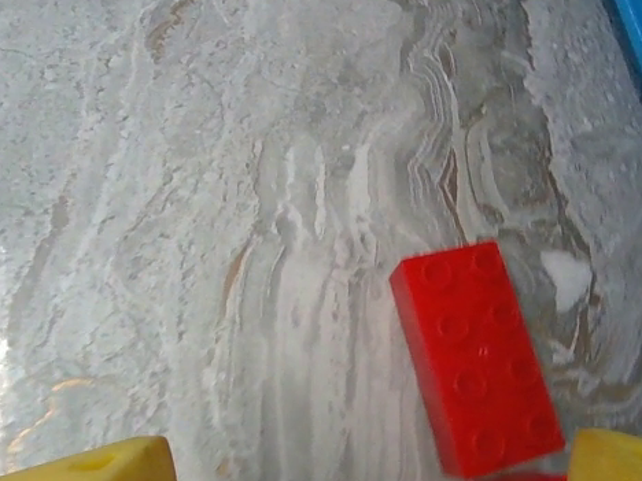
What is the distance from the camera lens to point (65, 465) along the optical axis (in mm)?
81

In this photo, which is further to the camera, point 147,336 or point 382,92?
point 382,92

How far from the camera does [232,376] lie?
16.0 cm

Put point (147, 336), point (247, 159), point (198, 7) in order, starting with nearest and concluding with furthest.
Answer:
point (147, 336)
point (247, 159)
point (198, 7)

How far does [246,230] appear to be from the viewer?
0.18 m

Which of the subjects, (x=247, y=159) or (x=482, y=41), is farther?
(x=482, y=41)

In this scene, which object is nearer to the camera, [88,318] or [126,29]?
[88,318]

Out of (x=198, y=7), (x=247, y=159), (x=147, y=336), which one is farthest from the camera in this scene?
(x=198, y=7)

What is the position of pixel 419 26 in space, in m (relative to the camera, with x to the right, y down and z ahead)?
(0.039, -0.085, 0.212)

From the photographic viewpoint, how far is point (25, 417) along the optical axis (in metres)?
0.15

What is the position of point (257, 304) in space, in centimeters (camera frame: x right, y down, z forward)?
(-1.9, 2.0, 16.8)

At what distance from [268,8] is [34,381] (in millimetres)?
151

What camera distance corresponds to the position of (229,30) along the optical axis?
203 millimetres

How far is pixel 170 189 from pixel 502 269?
109 millimetres

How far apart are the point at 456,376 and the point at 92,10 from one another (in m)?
0.18

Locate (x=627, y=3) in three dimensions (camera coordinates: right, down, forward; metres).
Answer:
(0.114, -0.089, 0.192)

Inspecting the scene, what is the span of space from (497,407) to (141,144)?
139 millimetres

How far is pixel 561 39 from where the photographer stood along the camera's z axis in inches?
8.54

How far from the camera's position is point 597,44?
8.57 inches

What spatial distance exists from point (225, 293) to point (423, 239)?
0.221ft

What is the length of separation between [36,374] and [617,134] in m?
0.22

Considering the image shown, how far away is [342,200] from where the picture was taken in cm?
18.3

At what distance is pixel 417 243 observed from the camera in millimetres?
180
